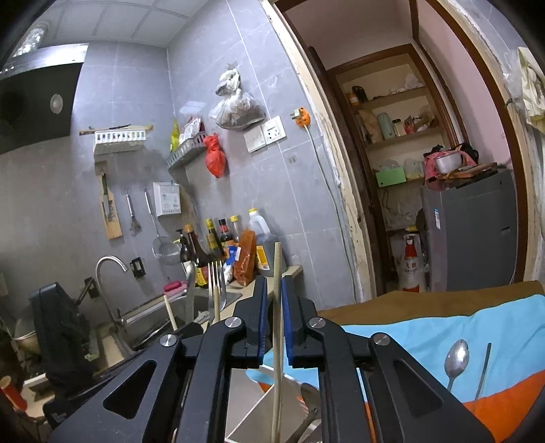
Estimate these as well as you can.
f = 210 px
[request] Is point (176, 199) more in the foreground than point (220, 125)?
[reply] Nope.
[request] For point (353, 77) and point (305, 193), whose distance to the camera is larger? Answer in a sentence.
[reply] As for point (353, 77) and point (305, 193), the farther away is point (353, 77).
[request] Checking: how far is point (291, 268) from my camera right now? Tell me briefly.
[reply] The distance from the camera to point (291, 268) is 77.3 cm.
[request] Let me know the depth of point (413, 146). Tell me briefly.
[reply] Judging by eye, point (413, 146) is 142.8 cm from the camera.
